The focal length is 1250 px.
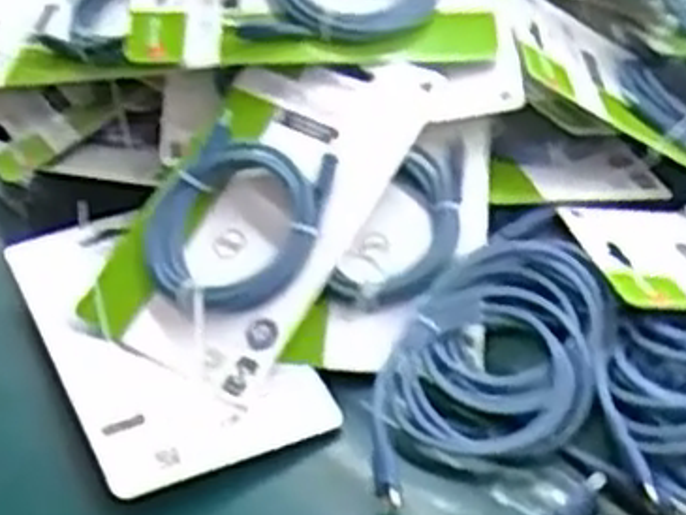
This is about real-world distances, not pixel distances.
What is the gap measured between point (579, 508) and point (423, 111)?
0.652ft

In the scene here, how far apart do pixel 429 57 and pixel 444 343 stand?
0.472 feet

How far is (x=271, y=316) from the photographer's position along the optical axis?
552 mm

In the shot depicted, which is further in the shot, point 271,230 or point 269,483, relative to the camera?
point 271,230

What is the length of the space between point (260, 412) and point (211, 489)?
0.04 metres

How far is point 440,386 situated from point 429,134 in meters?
0.12

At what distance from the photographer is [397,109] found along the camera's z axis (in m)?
0.59

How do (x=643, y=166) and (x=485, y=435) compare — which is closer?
(x=485, y=435)

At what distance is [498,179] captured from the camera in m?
0.62

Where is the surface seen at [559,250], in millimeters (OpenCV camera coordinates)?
(96, -3, 560)

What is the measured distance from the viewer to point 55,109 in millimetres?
695

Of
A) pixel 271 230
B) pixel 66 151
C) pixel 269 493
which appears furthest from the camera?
pixel 66 151

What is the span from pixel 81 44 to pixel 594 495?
345mm

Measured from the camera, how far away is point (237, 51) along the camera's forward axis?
23.77 inches

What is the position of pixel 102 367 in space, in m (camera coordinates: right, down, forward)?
(-0.105, 0.048, 0.554)

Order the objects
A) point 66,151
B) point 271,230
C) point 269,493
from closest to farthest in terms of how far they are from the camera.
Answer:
point 269,493 → point 271,230 → point 66,151

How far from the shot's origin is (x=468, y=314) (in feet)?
1.81

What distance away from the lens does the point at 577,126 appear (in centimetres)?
61.9

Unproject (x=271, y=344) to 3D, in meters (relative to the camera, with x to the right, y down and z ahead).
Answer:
(-0.031, 0.038, 0.550)

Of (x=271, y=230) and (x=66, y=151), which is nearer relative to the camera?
(x=271, y=230)

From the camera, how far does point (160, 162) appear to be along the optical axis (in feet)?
2.09

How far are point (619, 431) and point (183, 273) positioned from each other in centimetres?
19.9

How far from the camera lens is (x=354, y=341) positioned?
0.56 m
